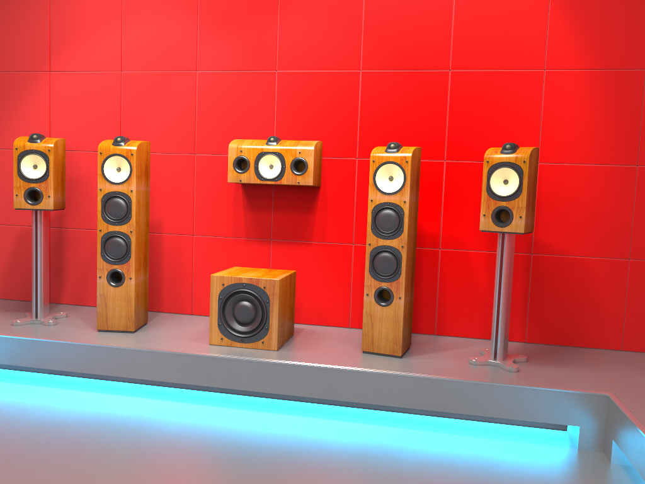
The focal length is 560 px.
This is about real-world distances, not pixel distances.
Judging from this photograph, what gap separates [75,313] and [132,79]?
4.87 ft

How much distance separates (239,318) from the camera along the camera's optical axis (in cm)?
279

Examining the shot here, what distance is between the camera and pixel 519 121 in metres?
3.06

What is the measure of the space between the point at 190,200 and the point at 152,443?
1.61 m

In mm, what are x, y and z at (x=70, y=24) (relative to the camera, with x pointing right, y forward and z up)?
(-1591, 3523, 1373)

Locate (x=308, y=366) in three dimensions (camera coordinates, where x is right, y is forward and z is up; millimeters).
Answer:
(-65, 2559, -570)

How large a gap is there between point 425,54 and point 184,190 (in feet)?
5.37

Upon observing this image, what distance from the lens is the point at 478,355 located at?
9.34 ft

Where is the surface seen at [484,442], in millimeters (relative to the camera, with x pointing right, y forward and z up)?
(694, 2401, -860)

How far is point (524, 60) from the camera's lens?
9.94 ft

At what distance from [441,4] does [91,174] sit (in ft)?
7.75

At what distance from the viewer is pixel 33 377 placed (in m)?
2.99

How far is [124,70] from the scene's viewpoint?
3476 millimetres

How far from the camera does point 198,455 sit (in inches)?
85.7

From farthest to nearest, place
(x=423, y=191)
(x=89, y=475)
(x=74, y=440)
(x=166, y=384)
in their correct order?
1. (x=423, y=191)
2. (x=166, y=384)
3. (x=74, y=440)
4. (x=89, y=475)

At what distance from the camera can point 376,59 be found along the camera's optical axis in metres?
3.18

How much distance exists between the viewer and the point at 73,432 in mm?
2335

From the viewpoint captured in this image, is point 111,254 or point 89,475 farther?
point 111,254

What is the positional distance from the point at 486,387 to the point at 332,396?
680mm

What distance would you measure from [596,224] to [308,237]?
1591 mm

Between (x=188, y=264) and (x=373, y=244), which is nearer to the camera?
(x=373, y=244)

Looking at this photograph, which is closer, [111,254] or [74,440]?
[74,440]

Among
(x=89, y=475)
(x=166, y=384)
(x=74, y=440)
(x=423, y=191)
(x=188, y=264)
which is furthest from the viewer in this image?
(x=188, y=264)
